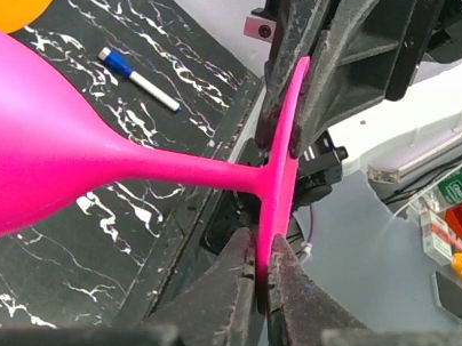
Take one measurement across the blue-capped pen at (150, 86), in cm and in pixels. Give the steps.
Actual span ≈ 10.8 cm
Endpoints: (100, 52), (180, 106)
Span in the image = sqrt((180 - 100)^2 + (106 - 52)^2) = 97 px
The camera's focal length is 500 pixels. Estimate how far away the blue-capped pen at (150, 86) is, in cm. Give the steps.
Distance from the camera = focal length * actual span / span in the image = 500 * 10.8 / 97 = 55.7 cm
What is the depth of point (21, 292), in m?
0.382
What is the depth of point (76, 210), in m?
0.449
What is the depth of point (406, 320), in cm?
73.7
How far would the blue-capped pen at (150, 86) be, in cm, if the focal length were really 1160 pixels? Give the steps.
Distance from the camera = focal length * actual span / span in the image = 1160 * 10.8 / 97 = 129.2 cm
